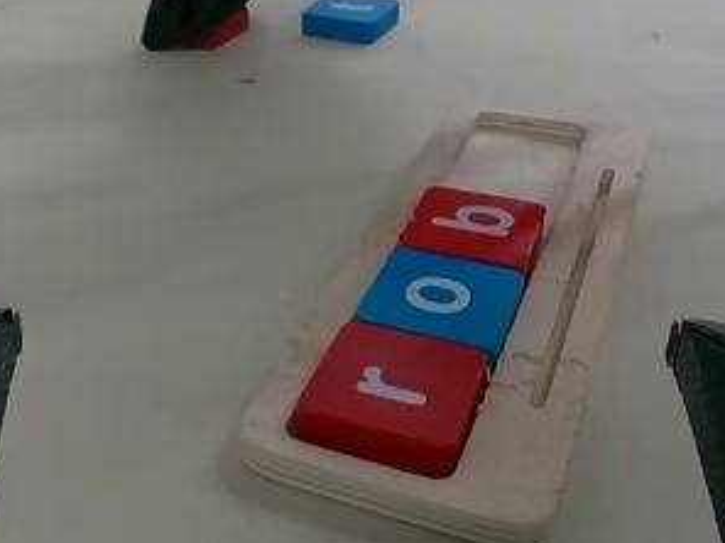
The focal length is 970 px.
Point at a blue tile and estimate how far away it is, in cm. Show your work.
Pixel: (346, 15)
Edge pixels: (302, 19), (398, 19)
Apparent span = 398 - 302 = 96 px
True span: about 4.2 cm
Distance from the camera = focal length * true span / apparent span = 970 * 4.2 / 96 = 42.4 cm
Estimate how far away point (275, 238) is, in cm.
28.5
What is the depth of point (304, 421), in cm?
20.5
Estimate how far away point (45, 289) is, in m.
0.27
